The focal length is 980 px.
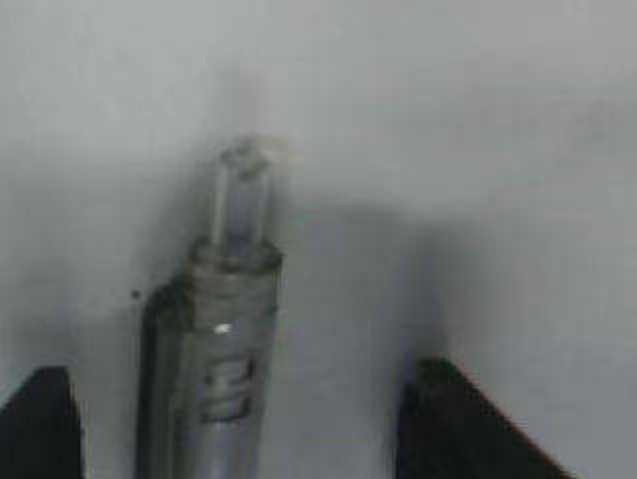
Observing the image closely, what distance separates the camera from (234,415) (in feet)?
0.373

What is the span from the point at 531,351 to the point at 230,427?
0.036 m

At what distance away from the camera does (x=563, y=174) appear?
110 millimetres

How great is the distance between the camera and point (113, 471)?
0.128 m

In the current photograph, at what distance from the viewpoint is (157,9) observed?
4.20 inches

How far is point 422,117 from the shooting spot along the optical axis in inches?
4.30

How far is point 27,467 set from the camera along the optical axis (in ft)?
0.299

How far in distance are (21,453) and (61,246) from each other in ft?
0.103

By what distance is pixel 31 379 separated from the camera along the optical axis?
0.361ft

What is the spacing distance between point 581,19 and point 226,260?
4.6cm

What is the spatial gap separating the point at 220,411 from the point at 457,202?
0.036 metres

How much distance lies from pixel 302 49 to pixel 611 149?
0.035m

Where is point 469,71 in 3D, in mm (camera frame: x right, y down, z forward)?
(16, -18, 107)

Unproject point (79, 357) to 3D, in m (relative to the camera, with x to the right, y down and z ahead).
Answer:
(-0.030, 0.015, 0.123)

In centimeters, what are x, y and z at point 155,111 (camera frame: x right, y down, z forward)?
(-1.9, -1.5, 11.1)

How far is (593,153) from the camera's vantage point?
0.359 feet

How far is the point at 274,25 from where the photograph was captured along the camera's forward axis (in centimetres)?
10.7

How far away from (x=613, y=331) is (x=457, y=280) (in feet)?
0.061
